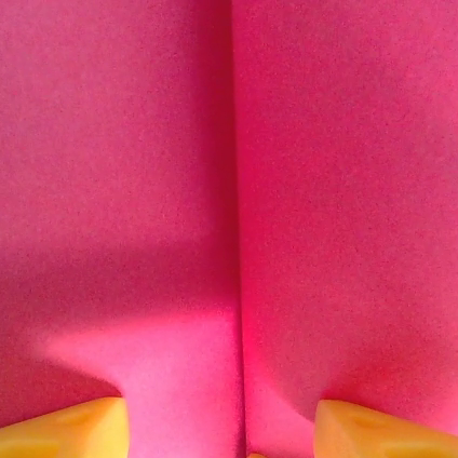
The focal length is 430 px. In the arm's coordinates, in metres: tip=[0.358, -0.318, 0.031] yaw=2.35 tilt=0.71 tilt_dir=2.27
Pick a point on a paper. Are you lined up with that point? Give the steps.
Paper: at (95, 162)
Going straight down, the gripper lands at: (191, 389)
Offset right in the image ≈ -0.014 m
Offset up in the image ≈ 0.056 m
Image right, in the arm's axes = (cos(yaw), sin(yaw)) = (cos(2.35), sin(2.35)) = (-0.703, 0.711)
Image up, in the arm's axes = (-sin(yaw), cos(yaw)) = (-0.711, -0.703)
Move = offset right × image right + offset up × image up = -0.014 × (-0.703, 0.711) + 0.056 × (-0.711, -0.703) = (-0.030, -0.049) m
New position = tip + move = (0.358, -0.318) + (-0.030, -0.049) = (0.328, -0.367) m
Distance to move = √((-0.030)² + (-0.049)²) = 0.057 m
Lined up (within 0.02 m)? 0.057 ≥ 0.02, so no
